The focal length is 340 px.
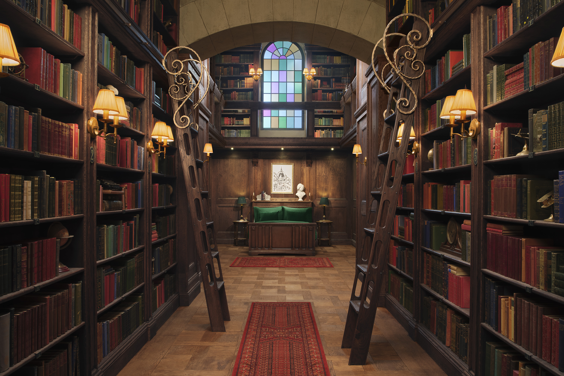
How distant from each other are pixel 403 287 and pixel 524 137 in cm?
222

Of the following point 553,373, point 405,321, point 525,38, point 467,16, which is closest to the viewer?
point 553,373

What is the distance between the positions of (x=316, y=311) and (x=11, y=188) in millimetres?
3379

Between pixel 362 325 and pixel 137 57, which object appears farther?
pixel 137 57

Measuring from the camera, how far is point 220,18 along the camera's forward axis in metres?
4.37

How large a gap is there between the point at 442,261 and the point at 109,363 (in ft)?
9.23

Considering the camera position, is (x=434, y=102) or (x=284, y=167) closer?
(x=434, y=102)

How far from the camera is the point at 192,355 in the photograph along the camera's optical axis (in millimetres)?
3012

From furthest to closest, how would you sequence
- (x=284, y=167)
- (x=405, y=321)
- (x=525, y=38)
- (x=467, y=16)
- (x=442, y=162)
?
(x=284, y=167), (x=405, y=321), (x=442, y=162), (x=467, y=16), (x=525, y=38)

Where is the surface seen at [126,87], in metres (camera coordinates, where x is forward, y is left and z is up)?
(3.08, 1.40, 0.91)

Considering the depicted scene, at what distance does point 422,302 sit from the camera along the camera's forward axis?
3.31 meters

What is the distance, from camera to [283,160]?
389 inches

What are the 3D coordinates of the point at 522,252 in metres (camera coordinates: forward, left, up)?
(1.96, -1.39, -0.37)

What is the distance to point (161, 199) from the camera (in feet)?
13.1

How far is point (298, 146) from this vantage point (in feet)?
30.6

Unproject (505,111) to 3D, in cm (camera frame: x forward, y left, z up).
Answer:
(231, -151, 52)

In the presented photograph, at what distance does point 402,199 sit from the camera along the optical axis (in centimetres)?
398

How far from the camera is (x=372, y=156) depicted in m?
4.68

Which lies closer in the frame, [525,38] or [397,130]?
[525,38]

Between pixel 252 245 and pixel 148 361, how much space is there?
17.1ft

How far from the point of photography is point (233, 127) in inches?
382

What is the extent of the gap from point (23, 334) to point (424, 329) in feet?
10.1

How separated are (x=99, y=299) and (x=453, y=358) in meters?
2.75
